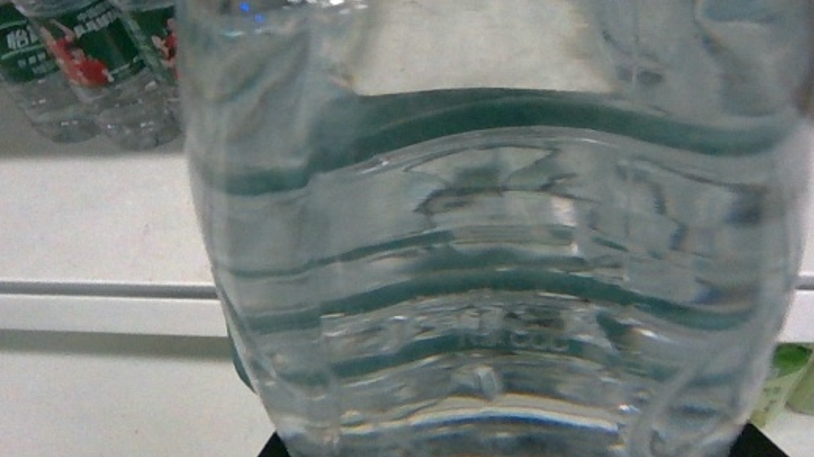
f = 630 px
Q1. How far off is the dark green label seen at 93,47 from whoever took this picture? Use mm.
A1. Roughly 380mm.

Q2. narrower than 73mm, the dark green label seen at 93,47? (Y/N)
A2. Y

